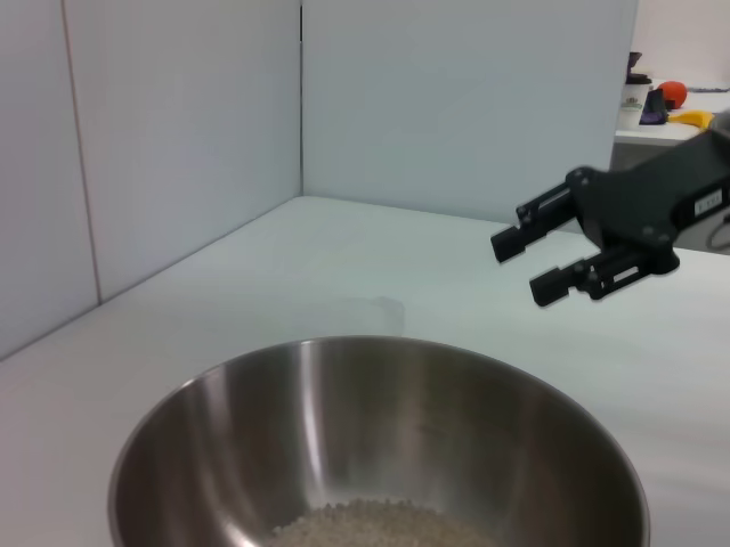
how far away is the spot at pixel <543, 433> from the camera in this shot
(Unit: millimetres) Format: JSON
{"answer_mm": 361}
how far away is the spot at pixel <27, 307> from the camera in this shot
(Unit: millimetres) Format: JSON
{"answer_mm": 559}
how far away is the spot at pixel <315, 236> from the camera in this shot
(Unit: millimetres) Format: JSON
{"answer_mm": 830}
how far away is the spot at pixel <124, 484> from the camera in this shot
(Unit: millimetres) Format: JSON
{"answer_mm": 289}
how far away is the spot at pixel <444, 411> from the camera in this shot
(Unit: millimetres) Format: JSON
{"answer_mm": 402}
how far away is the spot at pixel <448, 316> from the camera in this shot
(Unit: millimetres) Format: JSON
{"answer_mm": 636}
